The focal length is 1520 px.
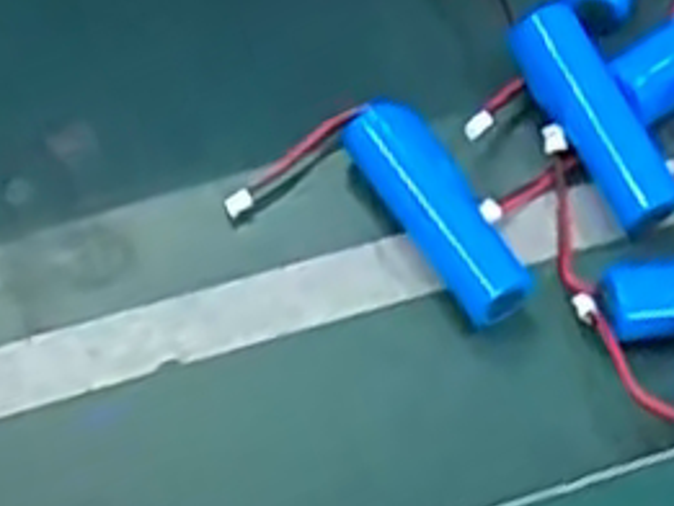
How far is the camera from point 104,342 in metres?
0.396

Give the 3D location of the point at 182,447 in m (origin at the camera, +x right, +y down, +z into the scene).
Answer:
(-0.038, 0.047, 0.375)

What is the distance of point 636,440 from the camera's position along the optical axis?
0.370 m

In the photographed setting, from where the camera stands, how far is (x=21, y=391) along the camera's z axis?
38.8 centimetres

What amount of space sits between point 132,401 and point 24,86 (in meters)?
0.104

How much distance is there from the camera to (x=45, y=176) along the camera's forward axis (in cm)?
42.2

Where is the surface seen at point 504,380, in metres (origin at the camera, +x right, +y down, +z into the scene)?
(0.043, 0.033, 0.388)

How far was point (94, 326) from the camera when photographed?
0.400 m

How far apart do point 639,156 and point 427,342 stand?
0.079 metres

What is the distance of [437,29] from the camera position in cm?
44.9

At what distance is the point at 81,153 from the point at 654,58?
0.162 metres

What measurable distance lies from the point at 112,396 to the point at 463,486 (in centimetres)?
9.2

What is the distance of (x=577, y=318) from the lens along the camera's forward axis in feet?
1.308

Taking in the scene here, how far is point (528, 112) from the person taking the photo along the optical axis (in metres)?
0.431

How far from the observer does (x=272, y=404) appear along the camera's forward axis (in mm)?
381

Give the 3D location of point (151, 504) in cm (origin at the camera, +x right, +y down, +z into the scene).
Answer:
(-4.4, 6.0, 36.5)
